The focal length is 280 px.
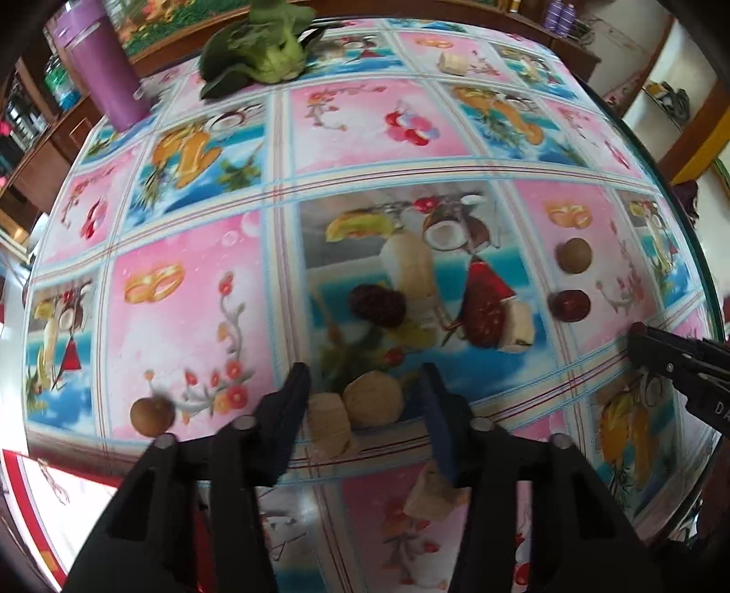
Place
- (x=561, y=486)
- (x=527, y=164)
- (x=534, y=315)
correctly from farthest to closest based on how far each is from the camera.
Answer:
(x=527, y=164)
(x=534, y=315)
(x=561, y=486)

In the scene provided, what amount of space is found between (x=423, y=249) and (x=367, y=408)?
8.7 cm

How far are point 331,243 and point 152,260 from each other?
0.121m

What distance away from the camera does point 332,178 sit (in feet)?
0.532

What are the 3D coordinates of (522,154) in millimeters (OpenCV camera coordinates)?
(129, -118, 177)

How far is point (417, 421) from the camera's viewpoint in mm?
119

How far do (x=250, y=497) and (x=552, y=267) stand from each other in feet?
0.607

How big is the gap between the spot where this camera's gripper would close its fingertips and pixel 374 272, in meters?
0.051

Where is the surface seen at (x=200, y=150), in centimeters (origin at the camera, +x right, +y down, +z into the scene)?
(-13.2, -12.3, 17.7)

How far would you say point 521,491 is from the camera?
0.104 m

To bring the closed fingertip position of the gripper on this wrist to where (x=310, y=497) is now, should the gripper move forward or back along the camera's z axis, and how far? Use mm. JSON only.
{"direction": "back", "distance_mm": 25}

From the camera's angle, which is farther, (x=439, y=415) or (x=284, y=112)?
(x=284, y=112)

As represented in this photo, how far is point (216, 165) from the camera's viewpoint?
0.170 metres

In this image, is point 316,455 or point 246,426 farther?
point 316,455

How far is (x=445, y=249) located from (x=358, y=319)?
0.199 ft

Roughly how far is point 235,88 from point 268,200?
0.180 meters

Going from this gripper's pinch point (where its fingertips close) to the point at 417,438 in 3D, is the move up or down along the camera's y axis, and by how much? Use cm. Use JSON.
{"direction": "down", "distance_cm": 2.8}

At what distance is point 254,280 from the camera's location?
14.0 centimetres

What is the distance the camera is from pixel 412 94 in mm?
199

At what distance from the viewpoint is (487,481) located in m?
0.053

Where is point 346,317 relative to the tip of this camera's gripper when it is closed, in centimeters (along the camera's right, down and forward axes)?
(-0.8, -2.7, 0.4)

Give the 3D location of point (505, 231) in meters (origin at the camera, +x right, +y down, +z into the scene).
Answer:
(0.088, -0.043, 0.152)

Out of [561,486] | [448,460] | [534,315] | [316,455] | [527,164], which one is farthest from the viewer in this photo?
[527,164]

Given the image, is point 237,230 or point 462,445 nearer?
point 462,445

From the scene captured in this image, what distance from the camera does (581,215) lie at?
161 millimetres

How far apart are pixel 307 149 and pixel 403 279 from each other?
0.376 ft

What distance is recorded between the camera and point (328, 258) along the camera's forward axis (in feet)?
0.475
